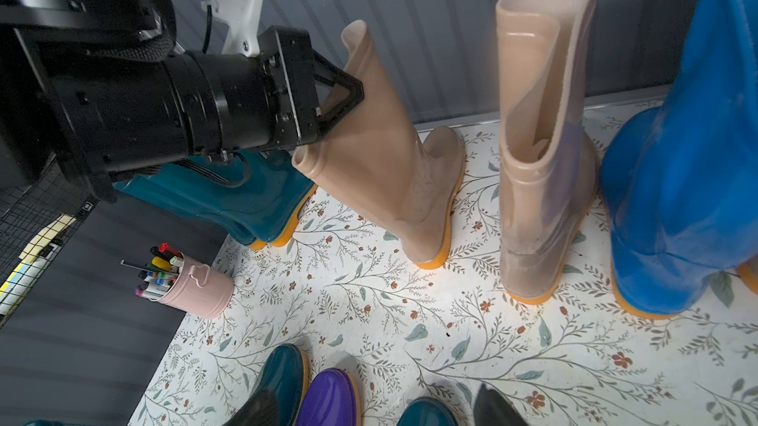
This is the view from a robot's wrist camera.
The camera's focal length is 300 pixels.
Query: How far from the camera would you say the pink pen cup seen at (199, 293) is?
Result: 56.8 cm
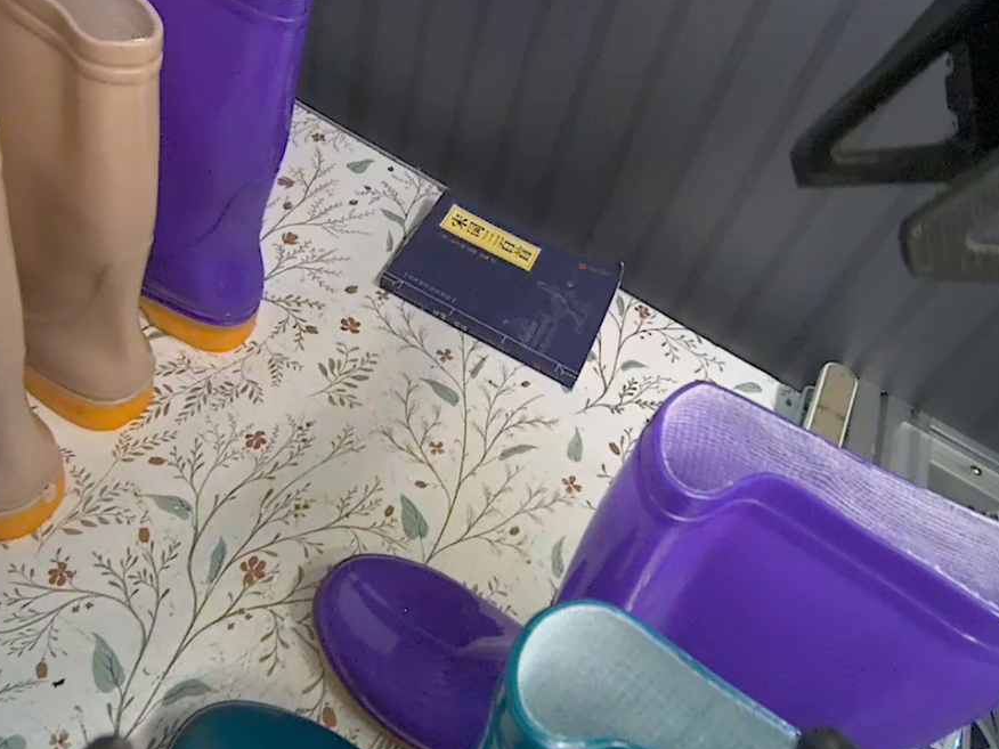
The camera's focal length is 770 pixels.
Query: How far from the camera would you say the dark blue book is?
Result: 67.1 cm
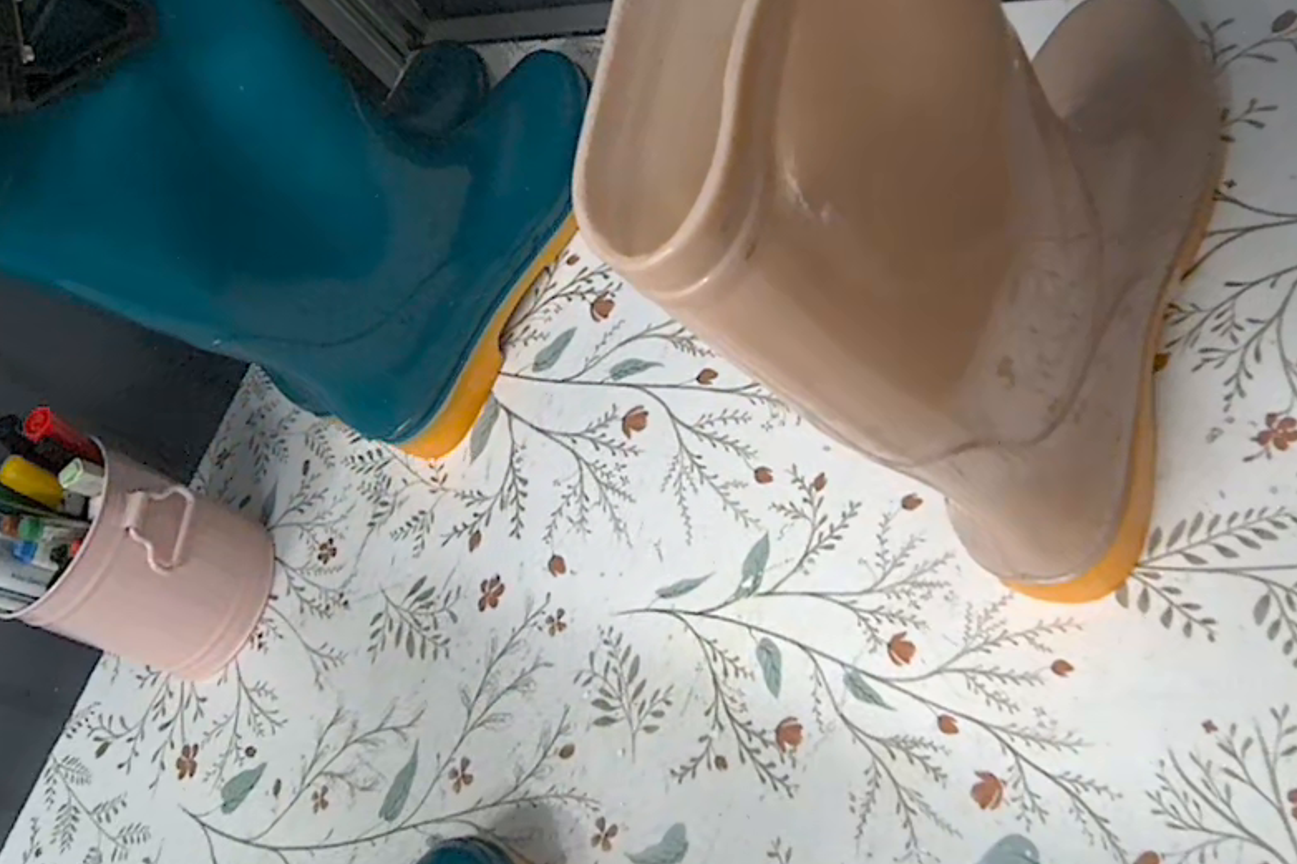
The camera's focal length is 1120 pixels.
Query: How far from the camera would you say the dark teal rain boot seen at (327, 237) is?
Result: 54.5 cm
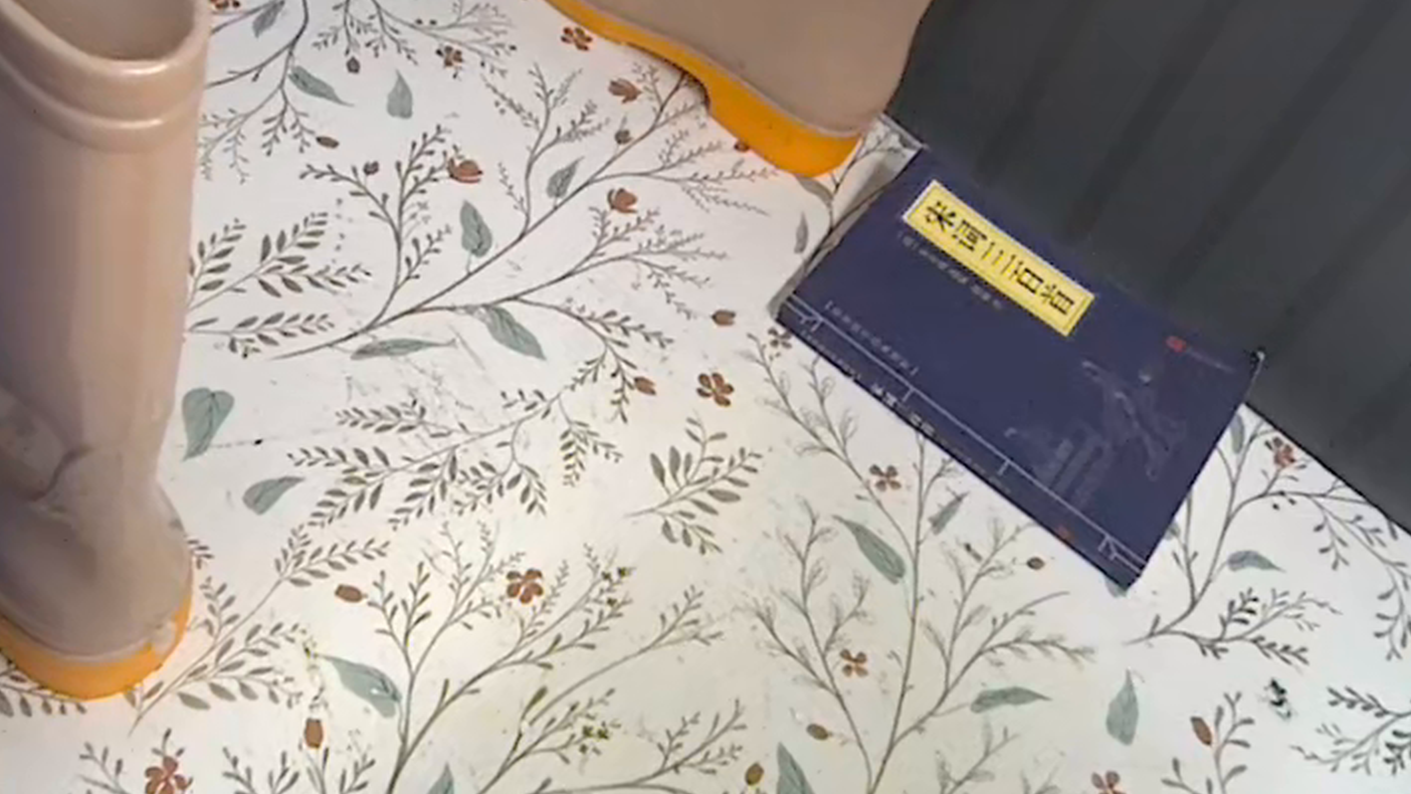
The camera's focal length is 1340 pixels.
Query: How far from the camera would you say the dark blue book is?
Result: 59.8 cm
